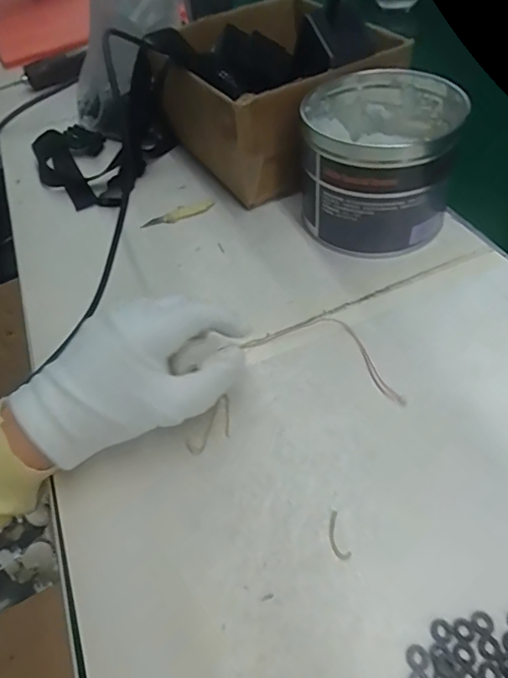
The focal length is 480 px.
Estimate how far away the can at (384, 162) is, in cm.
41.6
